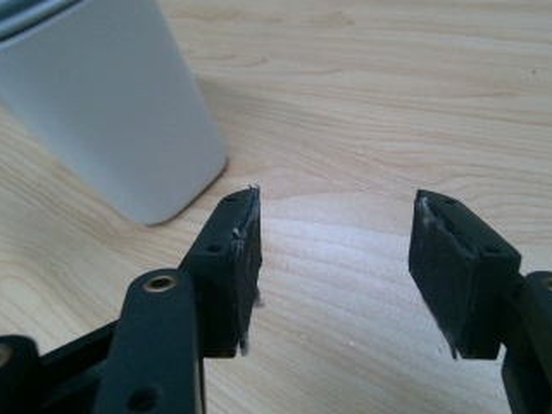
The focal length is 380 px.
**For this image, is the camera closer to the bin at pixel [104, 104] or not, when compared with the spot at pixel [349, 138]?**
yes

**I need to know which is nearer the camera, the spot at pixel [25, 195] or the spot at pixel [535, 264].**
the spot at pixel [535, 264]

**Measure the spot at pixel [25, 195] to the spot at pixel [297, 392], straight line.**
approx. 23.6 cm

